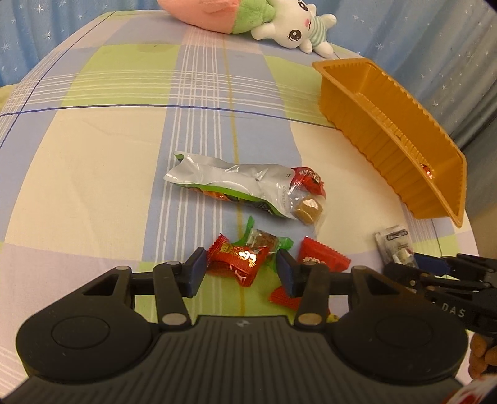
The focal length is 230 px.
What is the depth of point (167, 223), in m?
0.179
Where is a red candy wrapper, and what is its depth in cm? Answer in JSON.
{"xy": [228, 260], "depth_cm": 15.5}
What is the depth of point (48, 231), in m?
0.145
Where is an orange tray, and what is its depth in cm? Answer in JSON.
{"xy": [413, 143], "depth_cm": 33.7}
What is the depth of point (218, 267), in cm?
16.2
